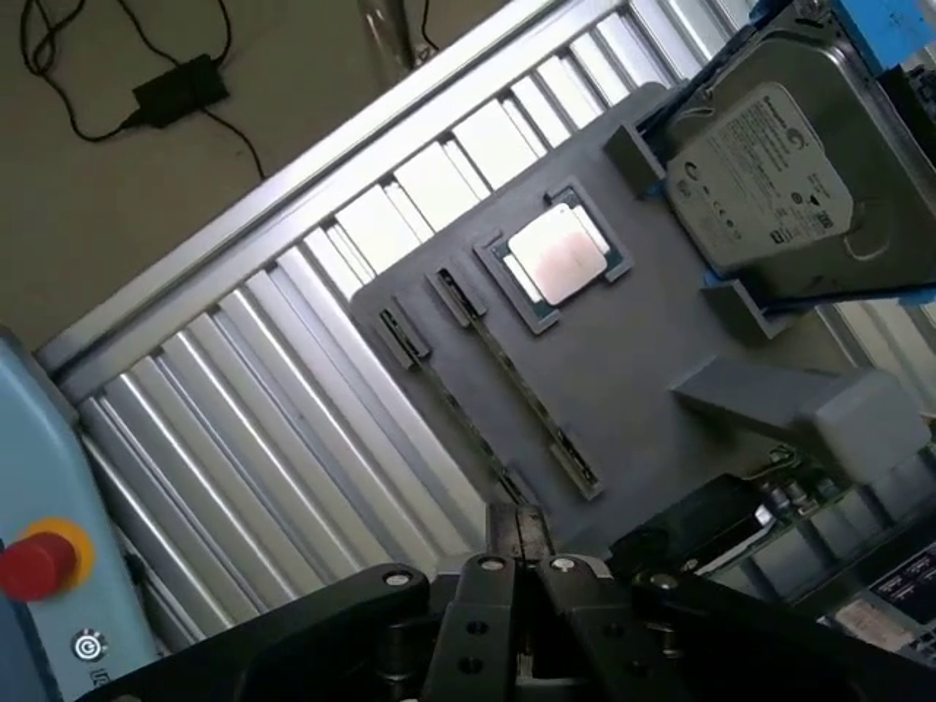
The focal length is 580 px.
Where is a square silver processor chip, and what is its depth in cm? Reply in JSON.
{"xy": [560, 249], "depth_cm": 29.6}
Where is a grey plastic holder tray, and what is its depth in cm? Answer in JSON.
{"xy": [593, 364], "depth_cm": 31.2}
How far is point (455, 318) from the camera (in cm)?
31.1
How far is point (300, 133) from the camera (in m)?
1.114
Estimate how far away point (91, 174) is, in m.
1.127
